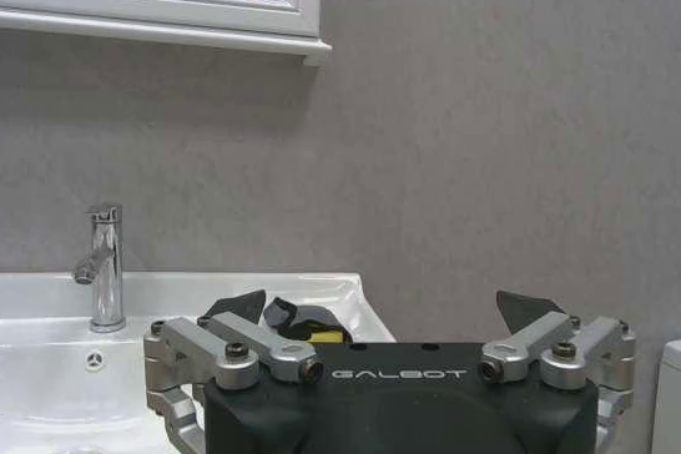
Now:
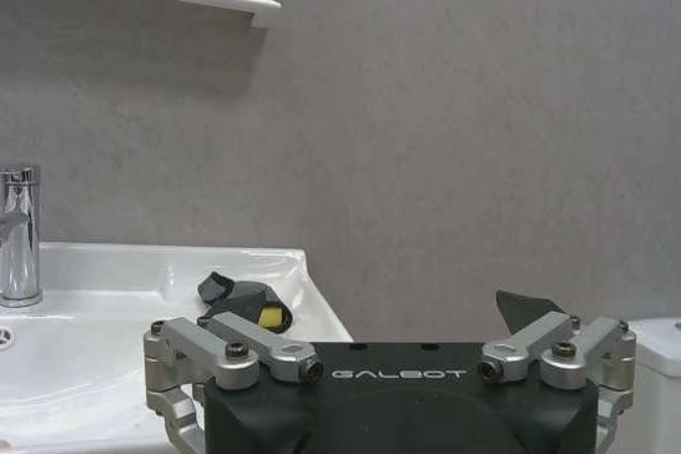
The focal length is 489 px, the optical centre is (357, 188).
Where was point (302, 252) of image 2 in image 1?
[357, 276]
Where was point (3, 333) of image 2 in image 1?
[95, 356]
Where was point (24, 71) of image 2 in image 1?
[105, 119]
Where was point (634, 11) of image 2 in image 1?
[680, 24]
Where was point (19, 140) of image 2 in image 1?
[102, 181]
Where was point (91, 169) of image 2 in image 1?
[164, 204]
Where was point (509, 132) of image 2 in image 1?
[556, 152]
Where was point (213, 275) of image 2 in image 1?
[276, 299]
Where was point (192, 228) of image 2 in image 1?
[255, 256]
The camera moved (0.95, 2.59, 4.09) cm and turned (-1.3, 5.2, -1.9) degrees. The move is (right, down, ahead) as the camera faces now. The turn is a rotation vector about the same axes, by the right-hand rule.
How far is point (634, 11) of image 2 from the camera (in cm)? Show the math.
In image 1: (680, 24)
Lens distortion: small
With the camera's turn undone = (680, 24) rotated by (1.3, -5.2, 1.9) degrees = (627, 30)
Parallax in y = 30 - 11 = 19 px
Pixels from centre = 30 - 188 = -158 px
Depth = (focal length * move down - pixels from centre * move ahead) / parallax = (489 * 2.59 - (-158) * 4.09) / 19 = (1266.51 - (-646.22)) / 19 = 1912.73 / 19 = 100.7 cm
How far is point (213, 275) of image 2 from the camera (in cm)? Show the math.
In image 1: (276, 299)
Lens distortion: small
With the camera's turn undone = (276, 299) rotated by (1.3, -5.2, 1.9) degrees = (227, 286)
Parallax in x = 227 - 213 = 14 px
Pixels from centre = 227 - 357 = -130 px
Depth = (focal length * move right - pixels from centre * move ahead) / parallax = (489 * 0.95 - (-130) * 4.09) / 14 = (464.55 - (-531.7)) / 14 = 996.25 / 14 = 71.2 cm
